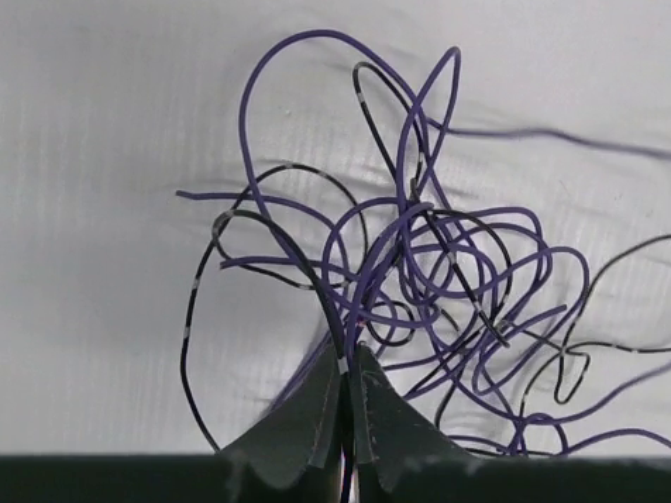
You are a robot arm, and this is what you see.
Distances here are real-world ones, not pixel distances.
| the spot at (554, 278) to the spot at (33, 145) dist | 7 inches |
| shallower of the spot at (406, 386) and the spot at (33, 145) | The spot at (33, 145) |
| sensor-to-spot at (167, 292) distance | 7 inches |
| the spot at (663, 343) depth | 9 inches |
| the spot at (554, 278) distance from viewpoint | 8 inches |
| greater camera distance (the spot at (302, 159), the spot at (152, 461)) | The spot at (302, 159) |
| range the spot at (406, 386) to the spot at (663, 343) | 4 inches |
